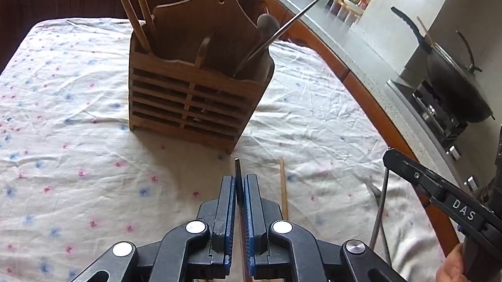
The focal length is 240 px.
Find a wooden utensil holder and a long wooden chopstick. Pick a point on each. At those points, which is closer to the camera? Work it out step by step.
Wooden utensil holder: pixel (176, 99), depth ≈ 25.5 cm
Long wooden chopstick: pixel (140, 36), depth ≈ 20.4 cm
Compare the depths: 20.4 < 25.5
Closer to the camera: long wooden chopstick
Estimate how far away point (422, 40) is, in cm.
57.4
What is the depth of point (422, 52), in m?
0.692
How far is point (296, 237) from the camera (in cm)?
7.0
